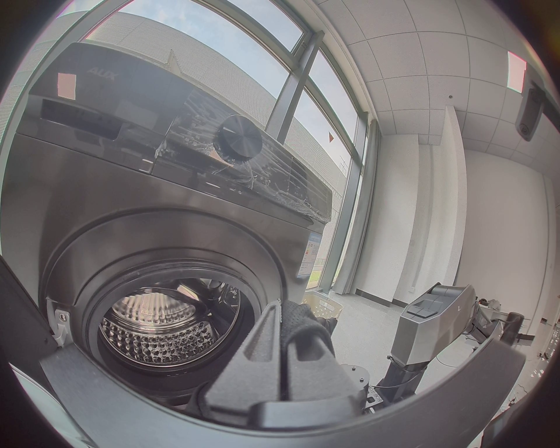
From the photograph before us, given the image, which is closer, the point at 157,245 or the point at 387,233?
the point at 157,245

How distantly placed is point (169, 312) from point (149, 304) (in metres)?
0.081

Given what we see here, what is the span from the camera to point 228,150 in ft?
0.526

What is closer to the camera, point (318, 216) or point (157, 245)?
point (157, 245)

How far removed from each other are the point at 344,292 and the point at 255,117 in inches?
89.48

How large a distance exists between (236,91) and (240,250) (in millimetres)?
1051

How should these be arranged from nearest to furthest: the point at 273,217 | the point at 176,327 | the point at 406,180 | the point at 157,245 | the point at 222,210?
the point at 157,245, the point at 222,210, the point at 273,217, the point at 176,327, the point at 406,180

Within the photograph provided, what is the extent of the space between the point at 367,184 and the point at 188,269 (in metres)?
2.317

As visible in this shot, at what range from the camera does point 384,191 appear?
6.447ft

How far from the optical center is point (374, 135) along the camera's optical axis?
74.75 inches

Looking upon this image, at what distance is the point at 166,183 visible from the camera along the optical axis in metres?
0.129

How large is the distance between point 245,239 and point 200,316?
503mm

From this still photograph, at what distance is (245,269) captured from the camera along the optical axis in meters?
0.237

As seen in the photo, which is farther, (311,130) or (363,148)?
(363,148)

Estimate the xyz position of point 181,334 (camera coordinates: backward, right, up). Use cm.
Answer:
(-41.1, -35.5, -40.1)

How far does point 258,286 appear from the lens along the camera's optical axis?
266 mm

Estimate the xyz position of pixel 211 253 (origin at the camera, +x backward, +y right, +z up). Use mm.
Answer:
(-191, -90, -39)

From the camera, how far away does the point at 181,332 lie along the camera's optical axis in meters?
0.420

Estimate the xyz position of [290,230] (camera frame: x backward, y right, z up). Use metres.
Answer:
(-0.282, 0.021, -0.013)

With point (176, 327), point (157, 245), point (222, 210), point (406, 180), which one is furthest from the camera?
point (406, 180)

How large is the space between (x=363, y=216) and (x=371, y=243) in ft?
1.440

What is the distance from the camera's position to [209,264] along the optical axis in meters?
0.186

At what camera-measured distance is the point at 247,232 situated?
0.220m
